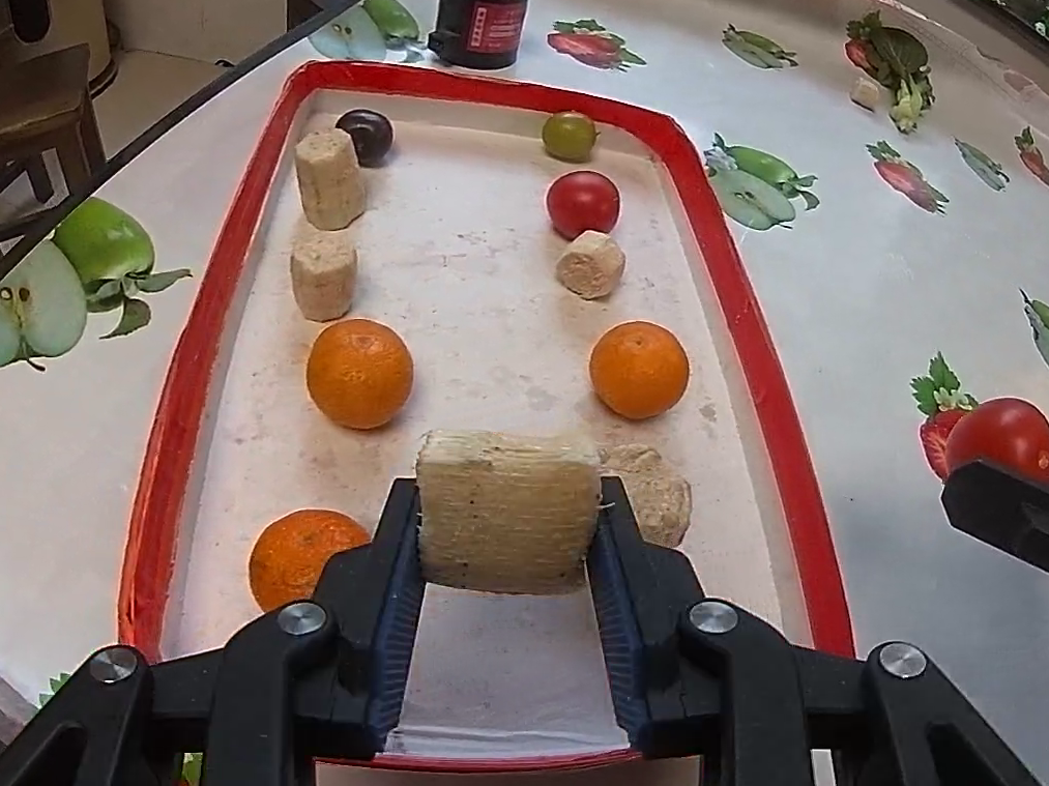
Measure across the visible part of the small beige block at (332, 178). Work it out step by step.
Physical size ≈ 2.7 cm
Edges: (298, 186), (361, 173)
Apparent size = √((361 − 298)² + (186 − 173)²) = 64 px
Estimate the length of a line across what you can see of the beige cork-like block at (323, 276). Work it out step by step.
Physical size ≈ 2.3 cm
Edges: (290, 276), (355, 276)
Apparent size = 355 − 290 = 65 px
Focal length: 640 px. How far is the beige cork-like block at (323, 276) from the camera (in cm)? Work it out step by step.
Depth = focal length × physical size / apparent size = 640 × 2.3 / 65 = 22.6 cm
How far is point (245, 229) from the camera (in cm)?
23.2
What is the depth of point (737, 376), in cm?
24.7
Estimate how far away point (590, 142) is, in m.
0.321
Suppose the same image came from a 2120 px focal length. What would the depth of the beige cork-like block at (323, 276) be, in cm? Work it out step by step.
Depth = focal length × physical size / apparent size = 2120 × 2.3 / 65 = 75.0 cm
